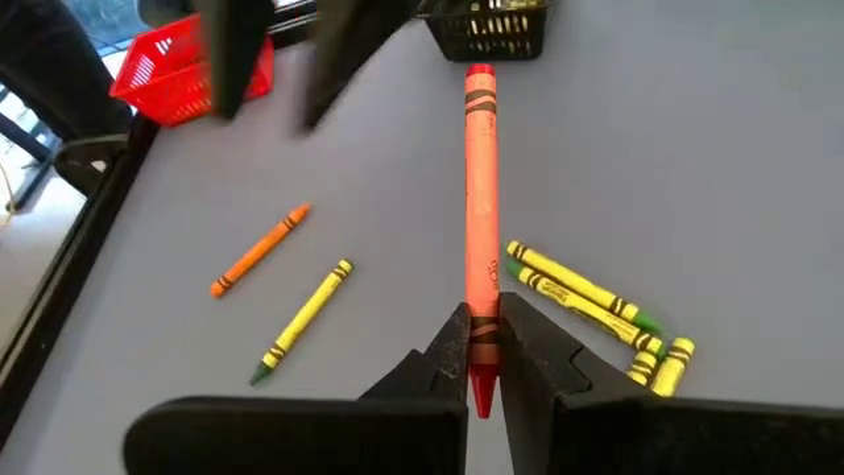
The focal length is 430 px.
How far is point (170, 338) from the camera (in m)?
0.283
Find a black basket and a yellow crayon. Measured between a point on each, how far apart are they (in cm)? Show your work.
Black basket: pixel (484, 31), depth ≈ 35.3 cm
Yellow crayon: pixel (572, 302), depth ≈ 22.2 cm
Offset in the image plane ≈ 20.9 cm
Depth offset = 35.3 − 22.2 = 13.1 cm
Straight-line distance = √(offset in the image plane² + depth offset²) = √(20.9² + 13.1²) = 24.7 cm
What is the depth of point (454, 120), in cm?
34.3
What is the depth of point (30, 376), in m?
0.289
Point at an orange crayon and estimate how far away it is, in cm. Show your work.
Pixel: (482, 137)
Edge pixels: (481, 65), (483, 417)
Size in pixels = √((483 − 481)² + (417 − 65)²) = 352 px
Actual size ≈ 8.6 cm
Distance = focal length × actual size ÷ size in pixels = 430 × 8.6 ÷ 352 = 10.5 cm
